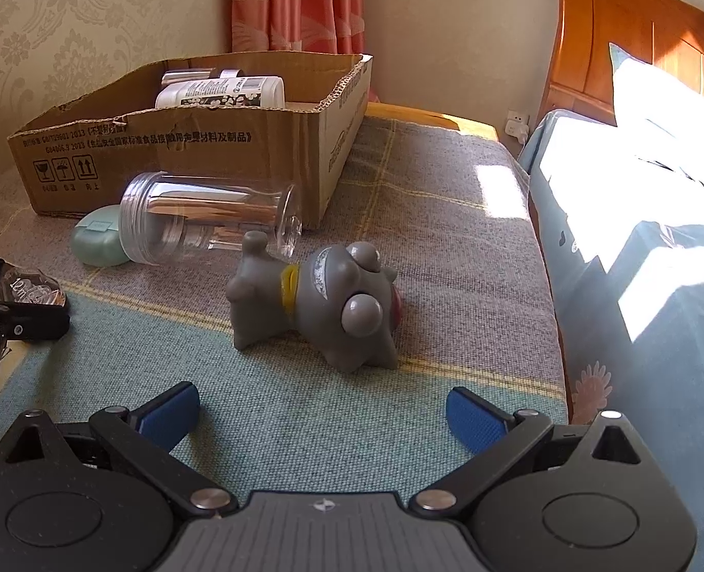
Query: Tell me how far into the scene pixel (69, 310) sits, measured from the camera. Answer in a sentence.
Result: The z-distance from the camera to pixel (69, 310) is 6.7 in.
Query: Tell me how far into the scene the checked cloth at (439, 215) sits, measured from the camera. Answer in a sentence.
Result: The z-distance from the camera to the checked cloth at (439, 215) is 10.2 in.
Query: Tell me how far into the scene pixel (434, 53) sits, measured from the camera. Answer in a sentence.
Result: The z-distance from the camera to pixel (434, 53) is 46.0 in.
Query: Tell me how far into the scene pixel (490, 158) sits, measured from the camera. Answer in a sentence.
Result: The z-distance from the camera to pixel (490, 158) is 13.6 in.
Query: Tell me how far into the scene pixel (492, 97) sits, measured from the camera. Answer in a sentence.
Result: The z-distance from the camera to pixel (492, 97) is 48.8 in.
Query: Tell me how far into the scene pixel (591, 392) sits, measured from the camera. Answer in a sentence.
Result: The z-distance from the camera to pixel (591, 392) is 22.1 in.
